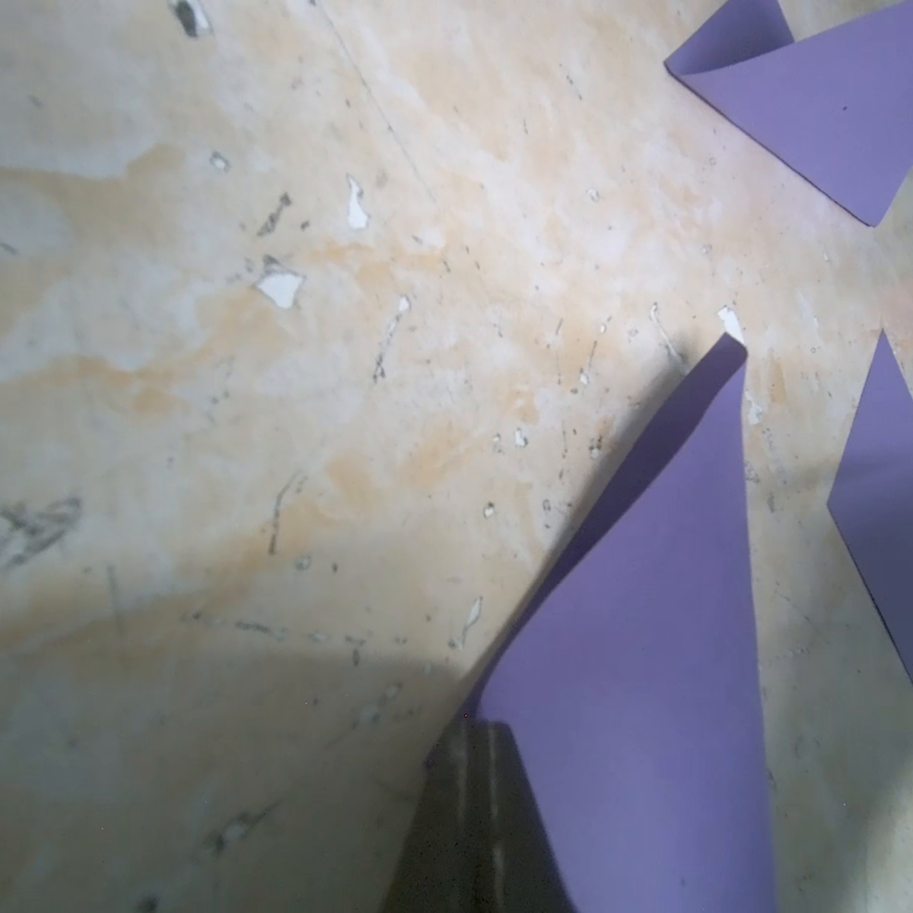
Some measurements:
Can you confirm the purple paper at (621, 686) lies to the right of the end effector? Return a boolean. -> True
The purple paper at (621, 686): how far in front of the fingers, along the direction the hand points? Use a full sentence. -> The purple paper at (621, 686) lies ahead of the gripper tips, along the gripper axis, by 0.6 in.
